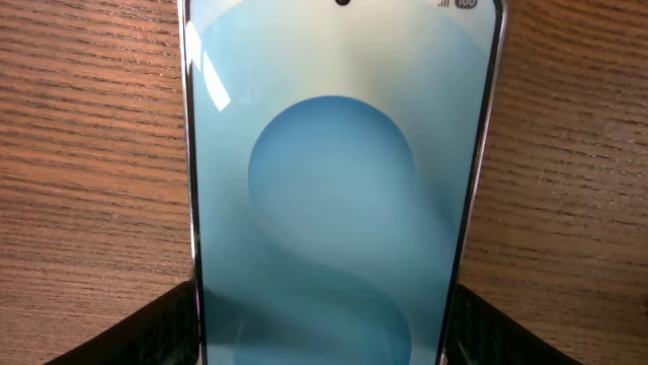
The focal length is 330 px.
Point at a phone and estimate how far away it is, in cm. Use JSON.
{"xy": [338, 86], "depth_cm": 7.8}
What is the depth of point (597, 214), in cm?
9.2
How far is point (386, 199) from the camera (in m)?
0.085
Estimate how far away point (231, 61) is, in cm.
7.7
